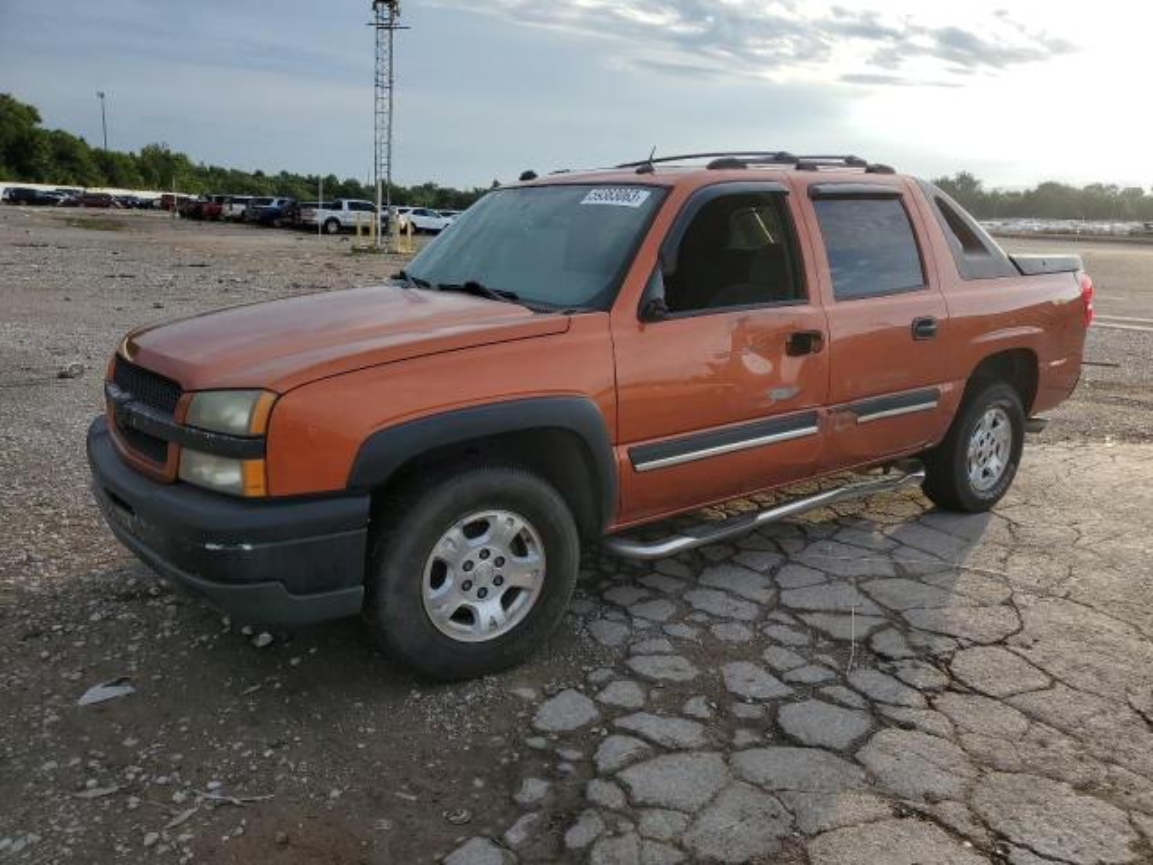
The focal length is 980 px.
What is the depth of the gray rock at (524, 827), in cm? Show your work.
Edges: (539, 812), (508, 845)
True size ≈ 12.3 cm
Apparent size = sqrt((539 - 508)^2 + (845 - 812)^2) = 45 px
Depth = focal length * true size / apparent size = 980 * 12.3 / 45 = 267.9 cm
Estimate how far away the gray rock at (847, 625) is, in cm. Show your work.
Edges: (798, 616), (886, 620)
True size ≈ 35.7 cm
Apparent size = sqrt((886 - 798)^2 + (620 - 616)^2) = 88 px
Depth = focal length * true size / apparent size = 980 * 35.7 / 88 = 397.6 cm
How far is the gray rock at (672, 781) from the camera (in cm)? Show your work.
Edges: (618, 776), (727, 771)
True size ≈ 32.3 cm
Apparent size = sqrt((727 - 618)^2 + (776 - 771)^2) = 109 px
Depth = focal length * true size / apparent size = 980 * 32.3 / 109 = 290.4 cm
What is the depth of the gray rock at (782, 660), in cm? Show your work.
Edges: (768, 647), (804, 665)
True size ≈ 15.2 cm
Apparent size = sqrt((804 - 768)^2 + (665 - 647)^2) = 40 px
Depth = focal length * true size / apparent size = 980 * 15.2 / 40 = 372.4 cm
